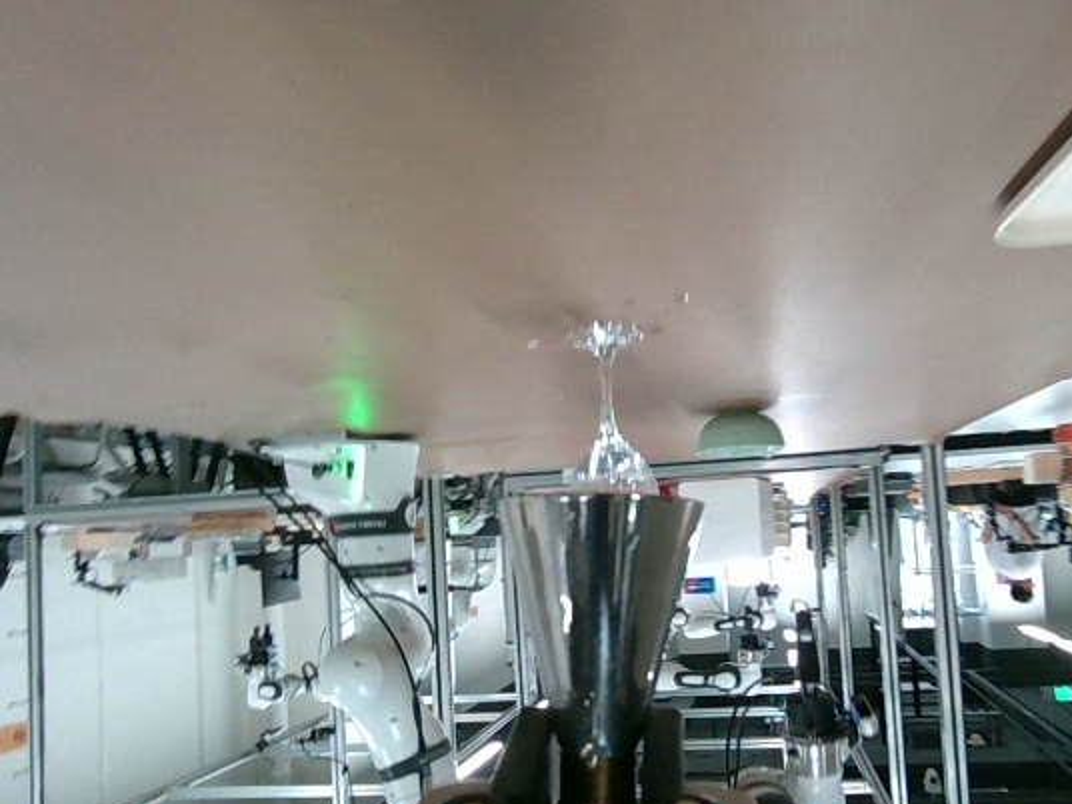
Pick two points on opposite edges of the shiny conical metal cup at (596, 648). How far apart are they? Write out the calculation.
Physical span ≈ 5.0 cm
Endpoints: (593, 765), (601, 495)
Apparent span = √((601 − 593)² + (765 − 495)²) = 270 px
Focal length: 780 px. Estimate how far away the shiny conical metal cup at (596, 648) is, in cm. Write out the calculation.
Depth = focal length × physical span ÷ apparent span = 780 × 5.0 ÷ 270 = 14.4 cm
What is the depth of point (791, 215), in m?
0.417
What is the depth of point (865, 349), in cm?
76.1
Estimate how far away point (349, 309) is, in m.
0.533
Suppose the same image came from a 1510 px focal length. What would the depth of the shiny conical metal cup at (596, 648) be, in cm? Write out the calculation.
Depth = focal length × physical span ÷ apparent span = 1510 × 5.0 ÷ 270 = 28.0 cm
